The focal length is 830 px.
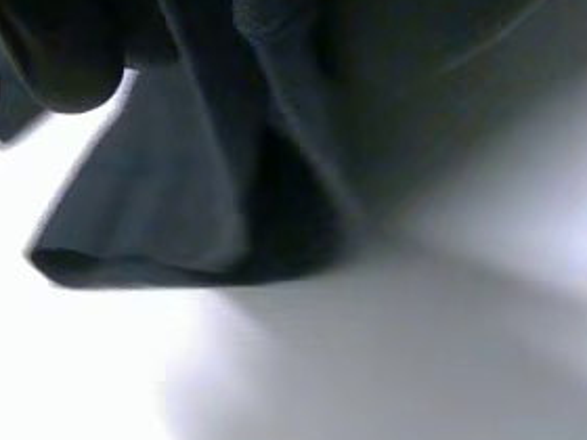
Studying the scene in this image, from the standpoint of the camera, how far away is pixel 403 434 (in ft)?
0.772

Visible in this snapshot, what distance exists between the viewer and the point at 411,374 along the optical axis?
0.243 m

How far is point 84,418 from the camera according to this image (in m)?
0.290

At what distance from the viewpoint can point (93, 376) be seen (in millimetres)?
299

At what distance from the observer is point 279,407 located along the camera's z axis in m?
0.256

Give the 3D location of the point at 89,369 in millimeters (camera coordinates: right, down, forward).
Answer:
(-75, 55, 302)

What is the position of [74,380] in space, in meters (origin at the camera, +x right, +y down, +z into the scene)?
(-0.081, 0.059, 0.303)

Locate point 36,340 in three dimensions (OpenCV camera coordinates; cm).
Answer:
(-10.2, 4.8, 32.5)

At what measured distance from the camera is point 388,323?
0.838 feet

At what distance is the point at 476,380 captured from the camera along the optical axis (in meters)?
0.234

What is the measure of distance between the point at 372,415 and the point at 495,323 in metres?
0.042

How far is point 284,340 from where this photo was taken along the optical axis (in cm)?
26.9

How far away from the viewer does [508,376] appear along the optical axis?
0.231 metres
